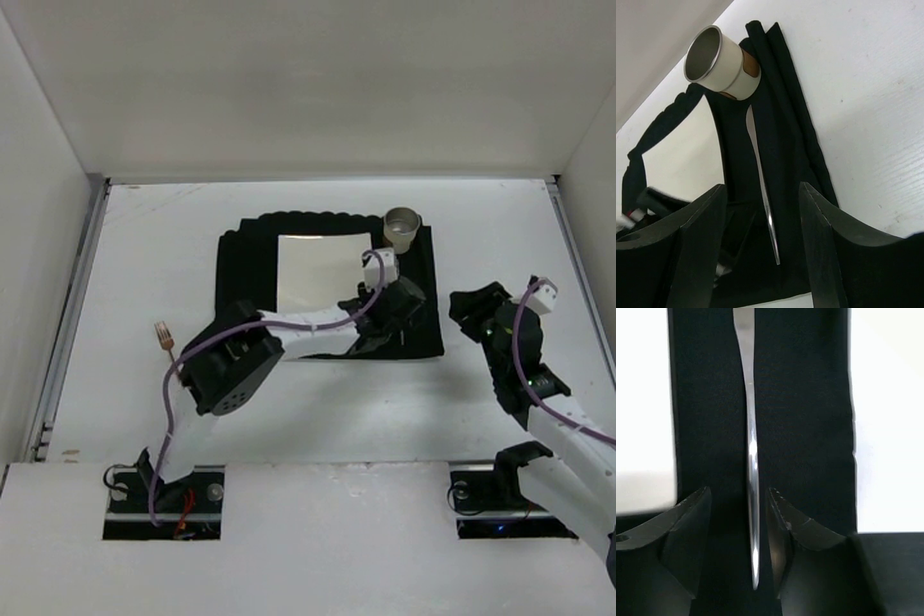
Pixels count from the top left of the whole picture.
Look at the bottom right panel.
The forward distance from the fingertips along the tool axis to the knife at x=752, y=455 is 0.031 meters.
